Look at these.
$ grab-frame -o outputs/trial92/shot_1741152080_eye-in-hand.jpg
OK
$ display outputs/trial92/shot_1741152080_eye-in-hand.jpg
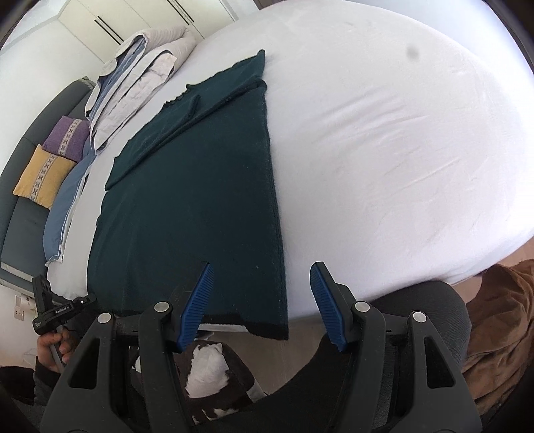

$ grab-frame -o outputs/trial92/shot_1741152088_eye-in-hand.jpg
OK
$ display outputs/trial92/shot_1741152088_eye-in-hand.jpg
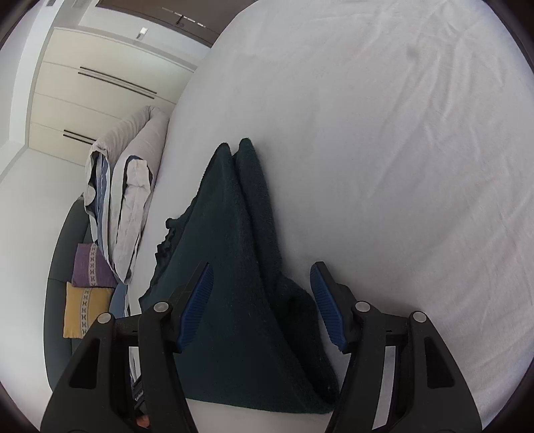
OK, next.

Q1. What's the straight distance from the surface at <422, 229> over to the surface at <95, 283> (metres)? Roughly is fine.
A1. 1.66

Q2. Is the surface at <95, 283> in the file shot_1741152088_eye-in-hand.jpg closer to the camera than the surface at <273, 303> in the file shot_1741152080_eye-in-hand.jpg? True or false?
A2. false

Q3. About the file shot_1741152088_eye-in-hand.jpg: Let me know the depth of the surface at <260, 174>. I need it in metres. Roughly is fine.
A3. 0.18

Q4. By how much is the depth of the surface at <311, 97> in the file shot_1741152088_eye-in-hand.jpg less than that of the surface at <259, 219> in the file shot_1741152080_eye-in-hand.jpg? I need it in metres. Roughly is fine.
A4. 0.04

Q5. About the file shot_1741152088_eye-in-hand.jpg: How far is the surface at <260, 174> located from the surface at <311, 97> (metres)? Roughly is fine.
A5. 0.09

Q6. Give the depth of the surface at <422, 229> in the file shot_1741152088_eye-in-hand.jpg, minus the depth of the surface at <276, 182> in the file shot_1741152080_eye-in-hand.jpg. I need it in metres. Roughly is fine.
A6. -0.14

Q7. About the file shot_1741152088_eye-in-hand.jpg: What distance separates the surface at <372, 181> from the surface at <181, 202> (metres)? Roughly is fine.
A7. 0.34

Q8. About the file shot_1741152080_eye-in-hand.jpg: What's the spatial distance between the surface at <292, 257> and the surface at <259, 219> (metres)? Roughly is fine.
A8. 0.05

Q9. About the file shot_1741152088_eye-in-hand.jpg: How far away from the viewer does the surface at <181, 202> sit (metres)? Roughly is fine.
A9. 0.37

